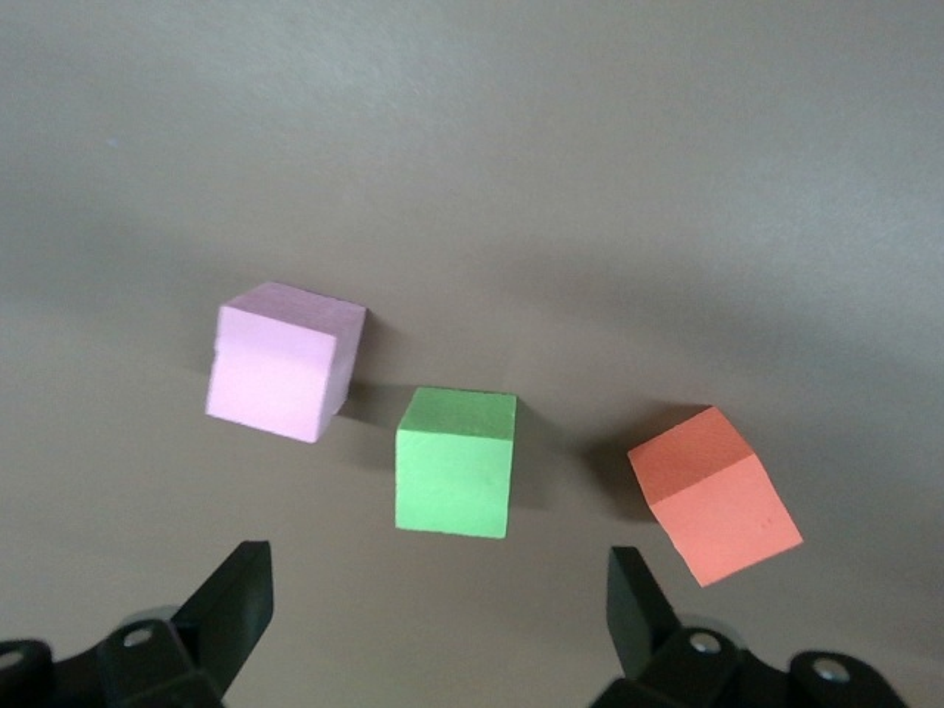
Locate a loose orange block and estimate the distance from the camera (cm). Don't guess: give 'N/A' if it isn't shown. -> (719, 494), 29.6 cm
Point to a pink block, then give the depth in cm. Don't guess: give 'N/A' if it isn't shown. -> (282, 362), 28.6 cm
How wide must the gripper open to fit around the green block (cm)? Don't guess: give 'N/A' if it isn't shown. -> 6.2
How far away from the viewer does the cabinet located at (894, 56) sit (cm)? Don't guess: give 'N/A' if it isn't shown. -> N/A
